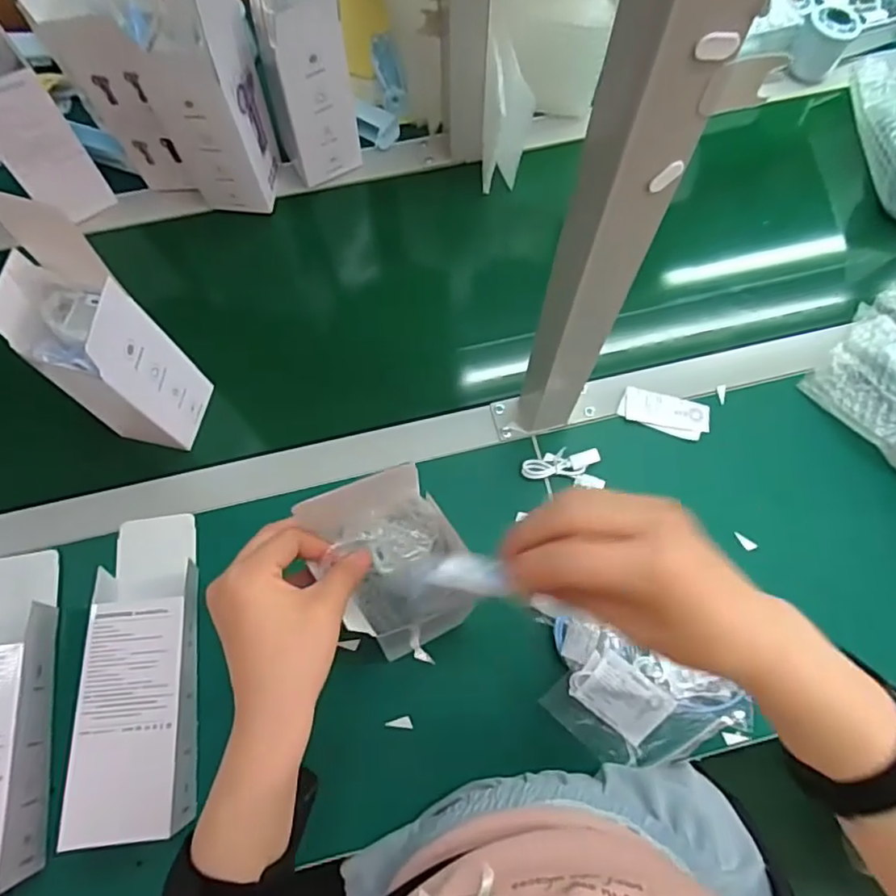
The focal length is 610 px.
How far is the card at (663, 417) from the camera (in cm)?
58.7
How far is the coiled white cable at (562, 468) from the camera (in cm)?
56.7
